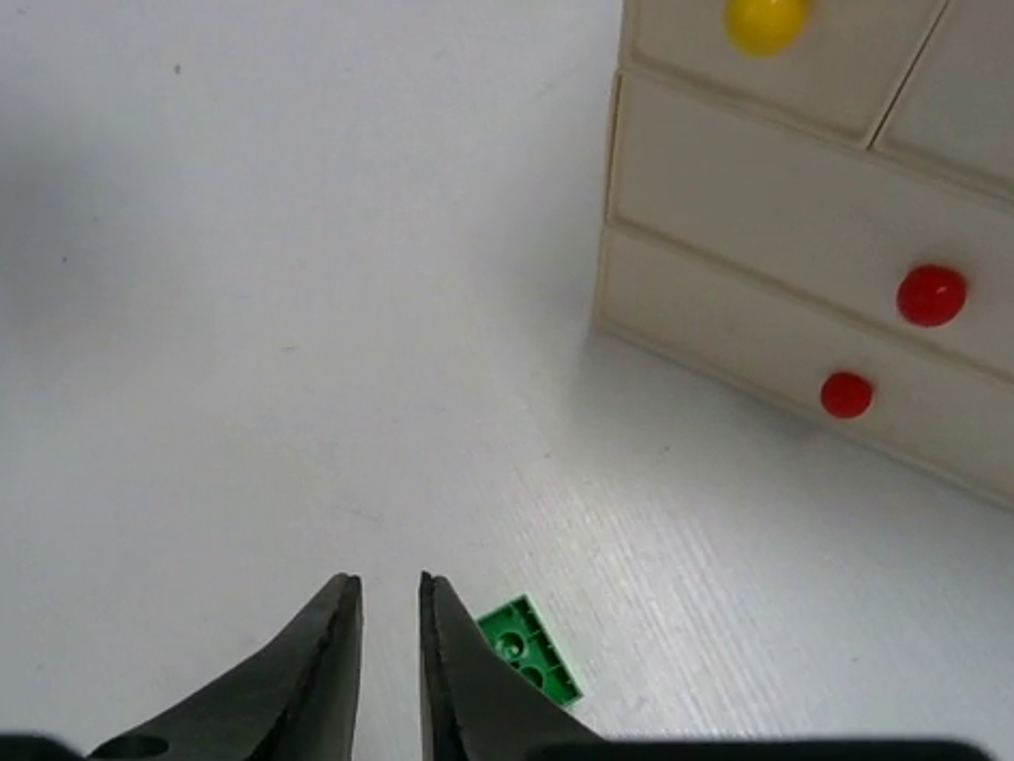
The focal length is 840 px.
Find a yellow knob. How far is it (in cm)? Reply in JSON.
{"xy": [770, 5], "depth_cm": 20.1}
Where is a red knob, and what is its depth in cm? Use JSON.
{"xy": [931, 294], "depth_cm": 25.8}
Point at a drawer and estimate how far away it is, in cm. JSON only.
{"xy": [1004, 440], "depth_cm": 31.5}
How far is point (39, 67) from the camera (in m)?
0.499
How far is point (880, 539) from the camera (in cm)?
35.9
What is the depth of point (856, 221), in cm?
25.9
